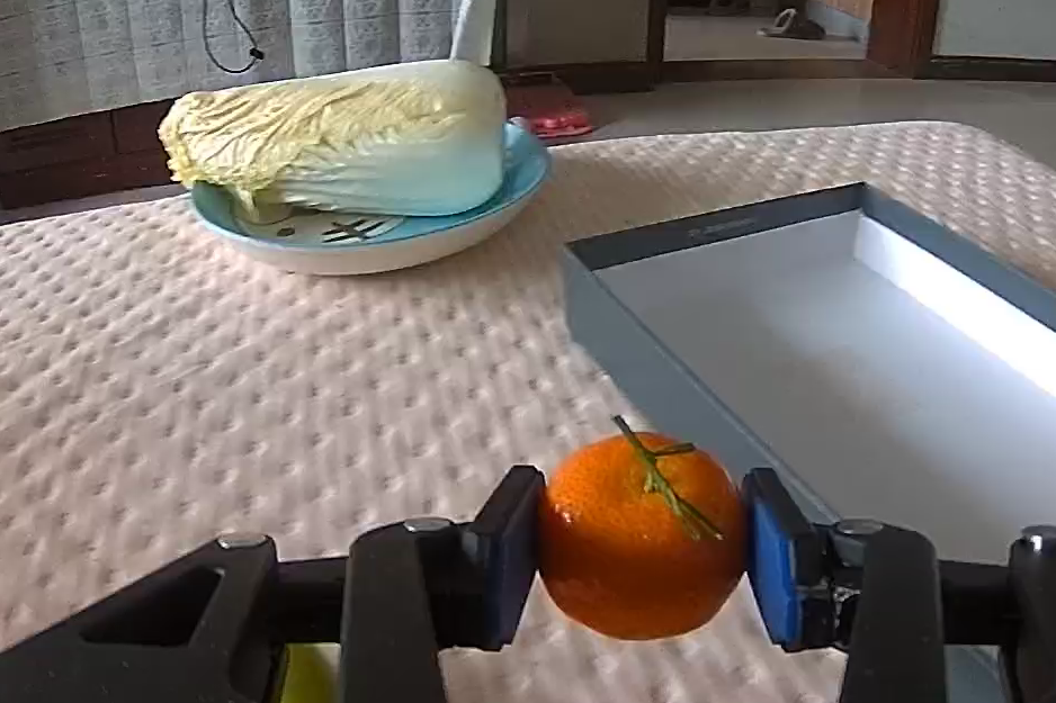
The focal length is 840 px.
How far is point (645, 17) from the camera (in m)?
2.26
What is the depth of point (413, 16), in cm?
164.6
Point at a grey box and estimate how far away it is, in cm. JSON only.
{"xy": [636, 341], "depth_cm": 30.5}
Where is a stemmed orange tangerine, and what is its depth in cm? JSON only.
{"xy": [642, 543], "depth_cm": 12.8}
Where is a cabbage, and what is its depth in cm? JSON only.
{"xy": [332, 150], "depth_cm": 41.1}
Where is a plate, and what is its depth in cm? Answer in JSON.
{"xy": [377, 245], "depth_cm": 38.3}
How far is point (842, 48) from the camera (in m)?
3.00
